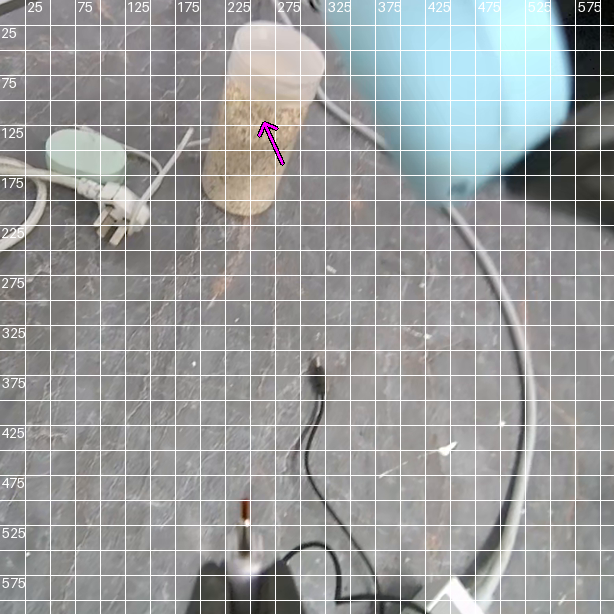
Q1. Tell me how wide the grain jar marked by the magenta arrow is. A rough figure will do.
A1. I'd put it at 6 cm.

